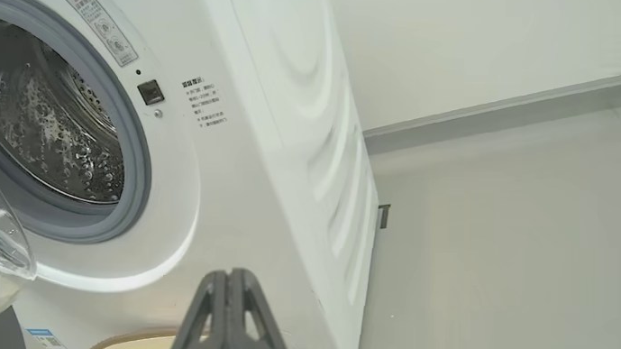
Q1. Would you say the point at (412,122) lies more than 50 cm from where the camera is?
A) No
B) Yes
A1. B)

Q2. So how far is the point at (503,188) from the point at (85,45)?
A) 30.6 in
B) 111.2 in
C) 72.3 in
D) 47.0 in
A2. A)

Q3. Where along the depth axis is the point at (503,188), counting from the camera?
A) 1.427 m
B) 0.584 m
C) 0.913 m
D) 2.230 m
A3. C)

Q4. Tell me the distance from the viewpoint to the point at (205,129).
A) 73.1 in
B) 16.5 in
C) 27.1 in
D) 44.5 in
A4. B)

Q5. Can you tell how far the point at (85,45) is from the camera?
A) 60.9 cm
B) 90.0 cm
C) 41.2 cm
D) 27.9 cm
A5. C)

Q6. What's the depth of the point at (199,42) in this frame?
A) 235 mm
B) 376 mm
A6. B)

